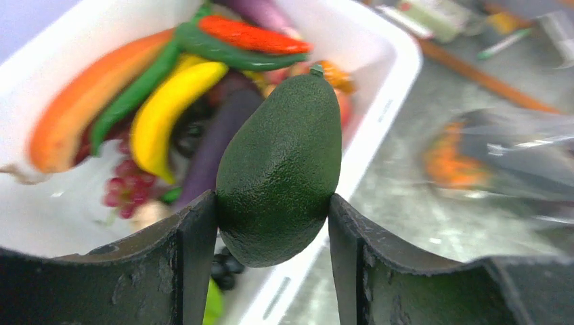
How much distance separates the camera from the point at (153, 309), in cm?

about 7.2 centimeters

camera to the point at (246, 126) distance pls
[cm]

about 13.7 centimeters

What's nearer the camera in this picture, the point at (70, 97) or the point at (347, 106)?

the point at (70, 97)

What distance separates the point at (298, 66) from the camera, in cm?

about 37.7 centimeters

What's the depth of the point at (185, 175) in this frame, in cm?

about 32.8 centimeters

What's the camera's distance to the point at (68, 221), in cm?

about 33.9 centimeters

Measure the point at (185, 175) to the point at (347, 106), straight line. [cm]

about 21.9 centimeters

